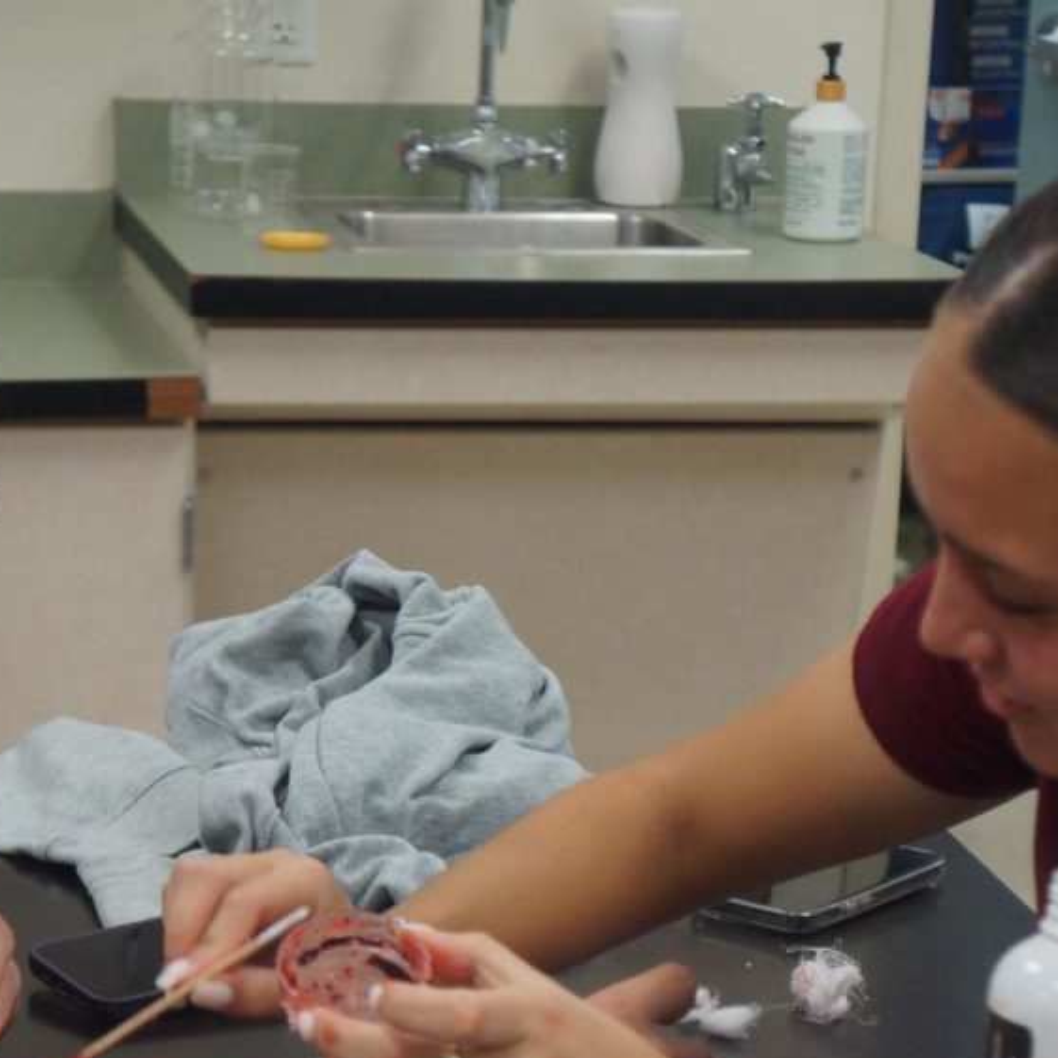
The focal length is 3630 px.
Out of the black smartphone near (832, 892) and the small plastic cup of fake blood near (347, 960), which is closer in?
the small plastic cup of fake blood
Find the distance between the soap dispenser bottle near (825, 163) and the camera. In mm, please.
3247 millimeters
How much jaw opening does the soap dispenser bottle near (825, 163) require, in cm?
6.7 centimeters
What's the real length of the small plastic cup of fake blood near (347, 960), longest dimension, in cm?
6.7 centimeters
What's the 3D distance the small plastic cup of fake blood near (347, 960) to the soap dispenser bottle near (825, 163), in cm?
177.5 centimeters
